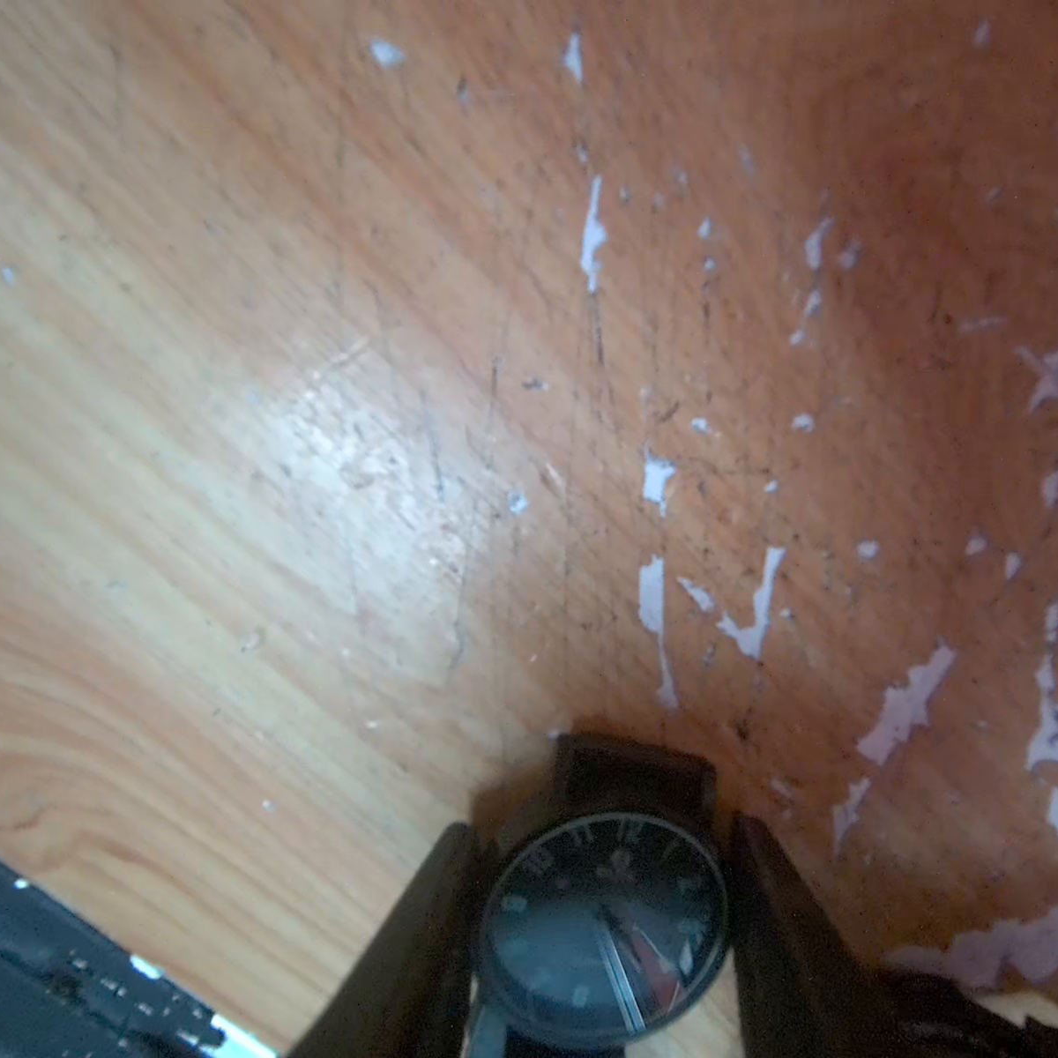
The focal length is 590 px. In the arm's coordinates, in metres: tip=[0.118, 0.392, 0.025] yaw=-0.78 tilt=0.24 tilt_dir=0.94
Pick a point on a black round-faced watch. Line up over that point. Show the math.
Black round-faced watch: at (564, 923)
Spot straight below the gripper: (611, 854)
Error right in the image ≈ -0.006 m
Error up in the image ≈ 0.001 m
Image right, in the arm's axes = (cos(yaw), sin(yaw)) = (cos(-0.78), sin(-0.78)) = (0.711, -0.703)
Image up, in the arm's axes = (-sin(yaw), cos(yaw)) = (0.703, 0.711)
Move = error right × image right + error up × image up = -0.006 × (0.711, -0.703) + 0.001 × (0.703, 0.711) = (-0.004, 0.005) m
Target = tip + move = (0.118, 0.392) + (-0.004, 0.005) = (0.114, 0.397) m
Distance to move = √((-0.004)² + 0.005²) = 0.006 m
Lined up before moving (within 0.02 m)? 0.006 < 0.02, so yes
